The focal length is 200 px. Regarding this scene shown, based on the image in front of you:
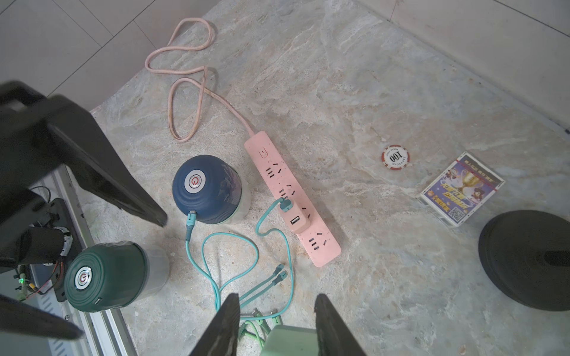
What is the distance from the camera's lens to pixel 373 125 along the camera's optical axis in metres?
0.350

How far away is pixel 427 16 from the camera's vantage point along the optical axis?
0.333m

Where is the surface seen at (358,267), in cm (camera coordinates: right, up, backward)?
(12.4, -11.0, -30.1)

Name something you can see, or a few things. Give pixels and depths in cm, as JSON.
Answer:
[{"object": "cabled blue grinder", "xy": [207, 187], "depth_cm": 25.3}]

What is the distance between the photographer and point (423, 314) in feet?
0.891

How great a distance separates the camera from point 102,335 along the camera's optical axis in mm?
353

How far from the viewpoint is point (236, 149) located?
39.4cm

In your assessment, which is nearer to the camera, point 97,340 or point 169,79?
point 97,340

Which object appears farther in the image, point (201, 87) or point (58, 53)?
point (58, 53)

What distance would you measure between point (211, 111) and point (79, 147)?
327mm

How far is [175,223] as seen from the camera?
1.247 feet

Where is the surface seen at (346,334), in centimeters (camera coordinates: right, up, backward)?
(2.4, -4.6, -6.8)

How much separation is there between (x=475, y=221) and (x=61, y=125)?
0.458 metres

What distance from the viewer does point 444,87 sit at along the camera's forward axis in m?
0.342

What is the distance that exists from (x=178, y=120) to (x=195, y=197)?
0.875ft

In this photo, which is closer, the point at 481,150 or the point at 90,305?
the point at 90,305

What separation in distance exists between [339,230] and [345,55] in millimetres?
320

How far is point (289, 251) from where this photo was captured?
12.86 inches
